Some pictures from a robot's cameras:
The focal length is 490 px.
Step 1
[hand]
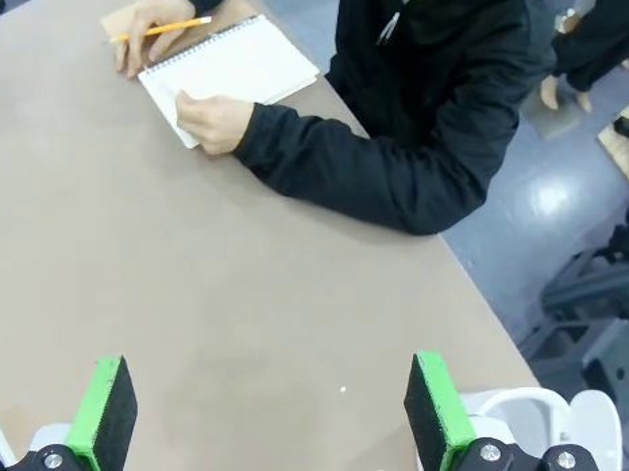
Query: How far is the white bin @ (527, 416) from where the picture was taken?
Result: approximately 485 millimeters
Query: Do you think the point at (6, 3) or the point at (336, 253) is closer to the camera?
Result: the point at (336, 253)
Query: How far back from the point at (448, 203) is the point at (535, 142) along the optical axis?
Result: approximately 1285 millimeters
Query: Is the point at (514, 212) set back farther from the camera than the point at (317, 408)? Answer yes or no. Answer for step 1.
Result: yes
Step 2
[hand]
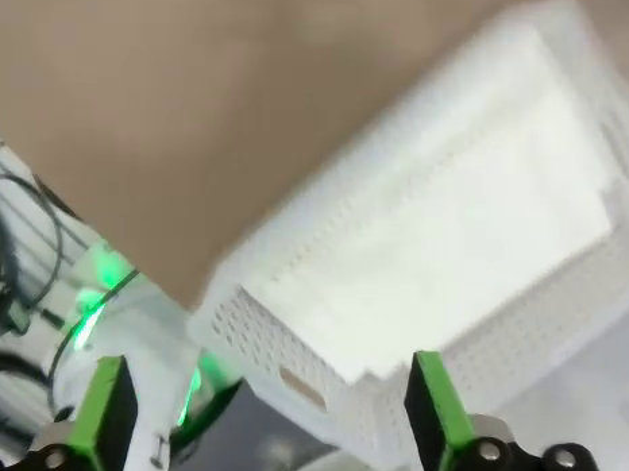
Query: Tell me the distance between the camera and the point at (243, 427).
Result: approximately 1693 millimeters
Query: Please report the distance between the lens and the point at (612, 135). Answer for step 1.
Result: approximately 1953 millimeters
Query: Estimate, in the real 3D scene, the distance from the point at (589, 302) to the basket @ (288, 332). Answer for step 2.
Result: approximately 234 millimeters
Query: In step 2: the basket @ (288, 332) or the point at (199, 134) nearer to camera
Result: the point at (199, 134)
